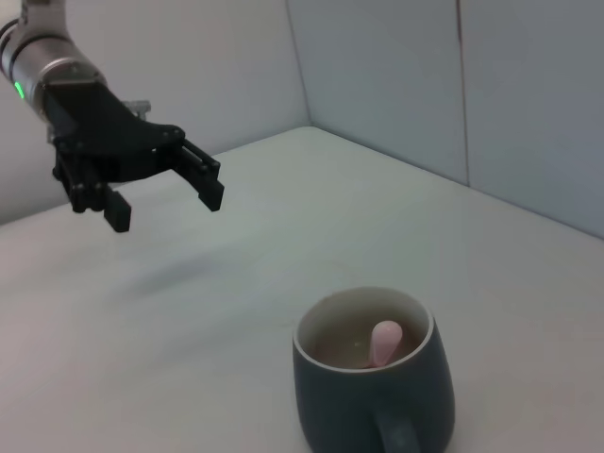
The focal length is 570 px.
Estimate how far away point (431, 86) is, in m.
0.630
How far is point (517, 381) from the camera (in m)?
0.380
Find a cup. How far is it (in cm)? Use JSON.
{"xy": [351, 413], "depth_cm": 29.3}
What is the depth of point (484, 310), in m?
0.451
